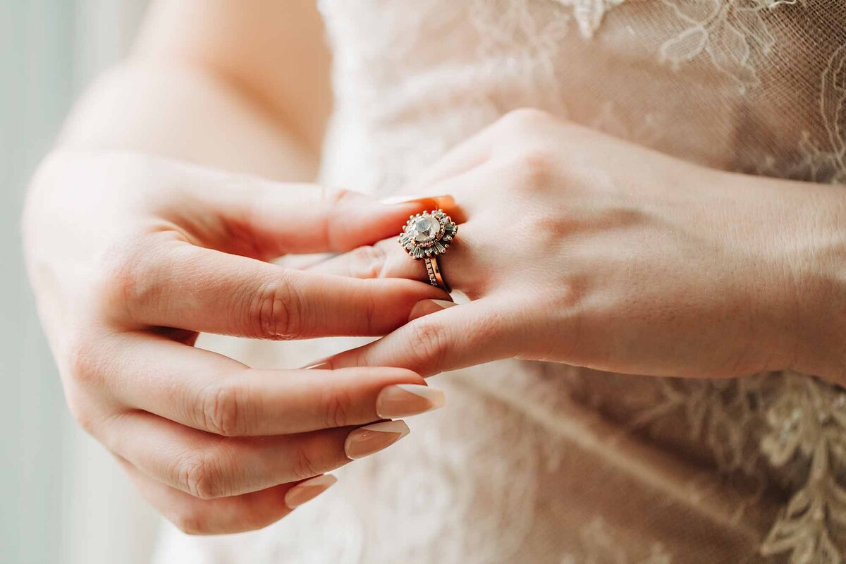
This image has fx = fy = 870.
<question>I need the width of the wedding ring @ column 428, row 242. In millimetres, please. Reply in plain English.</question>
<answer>The physical width of the wedding ring @ column 428, row 242 comes out to 19 mm.</answer>
